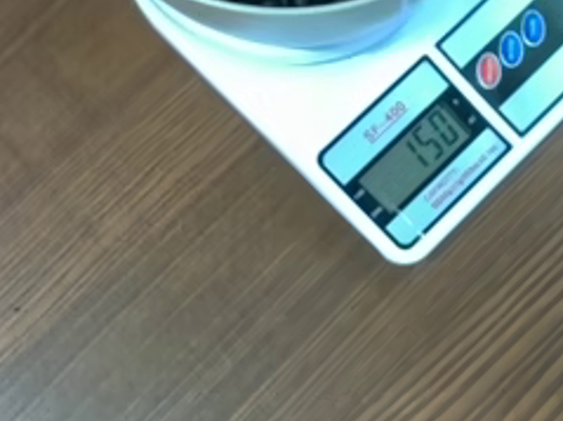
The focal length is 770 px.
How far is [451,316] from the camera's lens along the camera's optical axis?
33.0 centimetres

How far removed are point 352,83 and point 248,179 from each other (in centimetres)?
6.3

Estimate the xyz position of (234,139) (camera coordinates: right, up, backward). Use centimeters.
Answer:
(-1.9, 3.1, -35.6)

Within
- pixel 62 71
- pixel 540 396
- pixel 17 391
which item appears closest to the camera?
pixel 540 396

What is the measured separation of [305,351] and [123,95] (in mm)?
140

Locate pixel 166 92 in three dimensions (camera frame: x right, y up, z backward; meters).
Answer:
(-0.049, 0.051, -0.364)

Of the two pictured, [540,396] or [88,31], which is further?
[88,31]

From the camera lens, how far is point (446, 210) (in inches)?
12.72

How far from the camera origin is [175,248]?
0.35 m

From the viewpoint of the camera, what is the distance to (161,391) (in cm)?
33.5

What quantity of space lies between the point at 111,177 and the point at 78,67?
5.3cm

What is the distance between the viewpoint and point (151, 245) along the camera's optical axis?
0.35 meters

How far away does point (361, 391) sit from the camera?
327 millimetres

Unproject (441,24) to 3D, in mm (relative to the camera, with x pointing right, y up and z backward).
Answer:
(70, 80, -334)

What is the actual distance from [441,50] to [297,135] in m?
0.07

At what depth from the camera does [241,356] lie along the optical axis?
335 millimetres

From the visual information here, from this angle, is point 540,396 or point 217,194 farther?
point 217,194

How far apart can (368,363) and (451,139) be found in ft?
0.34

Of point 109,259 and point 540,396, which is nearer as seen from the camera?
point 540,396

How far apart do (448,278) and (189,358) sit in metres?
0.12

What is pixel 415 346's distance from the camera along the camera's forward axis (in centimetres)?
32.9

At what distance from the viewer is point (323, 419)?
32.6 cm

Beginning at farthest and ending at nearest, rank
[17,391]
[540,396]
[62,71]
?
[62,71] → [17,391] → [540,396]
